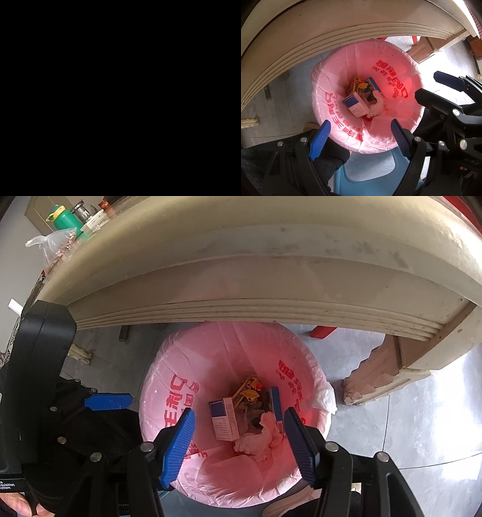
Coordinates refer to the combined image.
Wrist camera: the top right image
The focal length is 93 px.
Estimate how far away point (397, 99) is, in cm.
29.0
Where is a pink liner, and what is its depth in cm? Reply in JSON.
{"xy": [334, 84], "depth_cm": 25.4}
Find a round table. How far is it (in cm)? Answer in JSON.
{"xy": [331, 30], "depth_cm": 6.8}
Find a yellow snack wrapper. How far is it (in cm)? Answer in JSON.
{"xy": [360, 87], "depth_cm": 34.0}
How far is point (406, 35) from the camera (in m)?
0.11
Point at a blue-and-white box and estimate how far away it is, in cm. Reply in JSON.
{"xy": [356, 106], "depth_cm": 31.9}
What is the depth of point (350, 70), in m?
0.30
